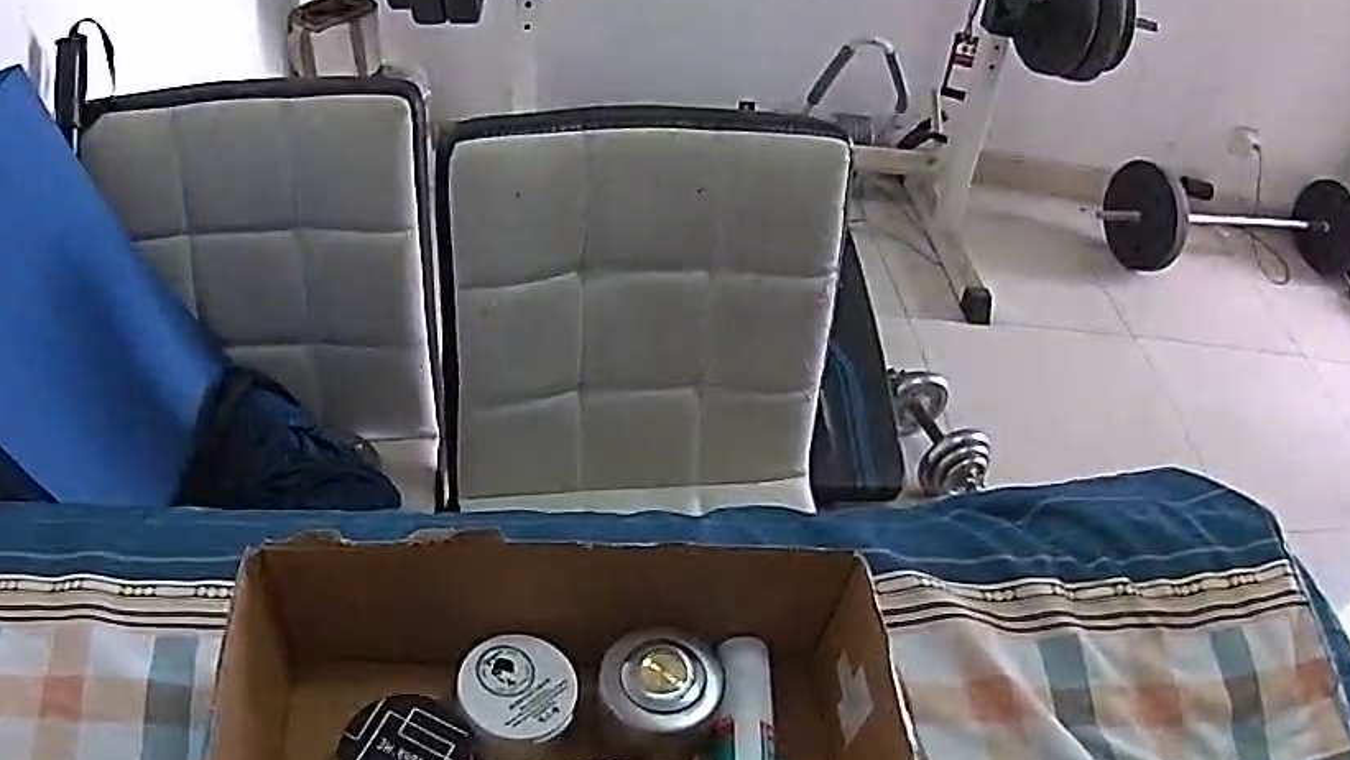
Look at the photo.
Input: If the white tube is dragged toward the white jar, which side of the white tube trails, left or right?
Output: right
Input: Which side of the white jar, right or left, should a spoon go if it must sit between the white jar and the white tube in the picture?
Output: right
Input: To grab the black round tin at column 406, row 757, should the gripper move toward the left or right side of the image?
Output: left
